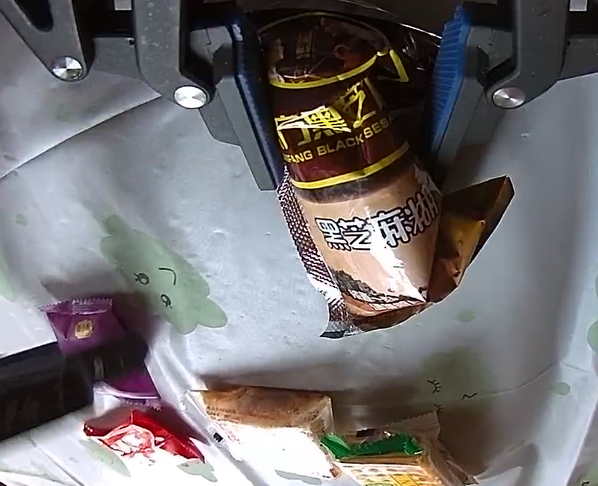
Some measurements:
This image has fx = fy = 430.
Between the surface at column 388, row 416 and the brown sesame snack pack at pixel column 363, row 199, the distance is 6 inches.
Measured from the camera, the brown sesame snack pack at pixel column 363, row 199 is 4 inches away.
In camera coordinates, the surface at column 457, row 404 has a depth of 8 inches.
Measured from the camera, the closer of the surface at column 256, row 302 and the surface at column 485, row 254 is the surface at column 485, row 254.
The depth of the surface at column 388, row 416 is 8 inches.
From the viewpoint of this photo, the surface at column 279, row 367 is 8 inches away.
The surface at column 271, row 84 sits 4 inches from the camera.
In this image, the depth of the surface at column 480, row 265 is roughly 6 inches.
